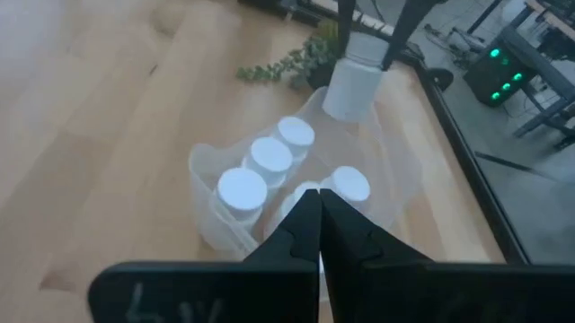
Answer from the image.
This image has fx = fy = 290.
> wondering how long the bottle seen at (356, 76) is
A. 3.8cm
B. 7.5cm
B.
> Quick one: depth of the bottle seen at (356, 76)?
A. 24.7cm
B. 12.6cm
A.
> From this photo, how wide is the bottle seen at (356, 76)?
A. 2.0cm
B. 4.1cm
B.
